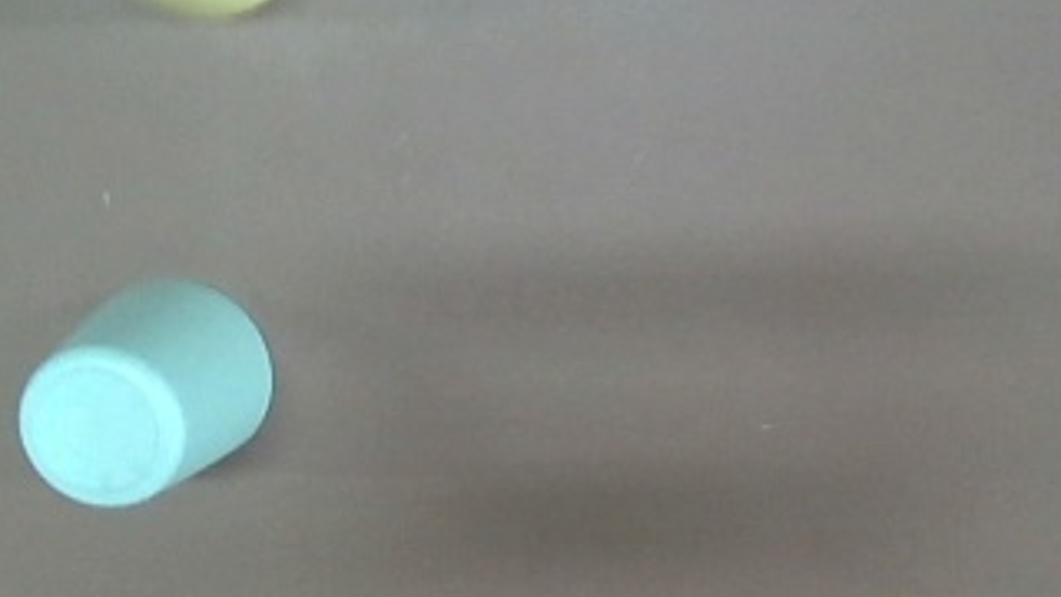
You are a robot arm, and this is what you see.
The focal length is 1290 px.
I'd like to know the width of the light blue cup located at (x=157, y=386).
About 2.5 in, judging by the image.
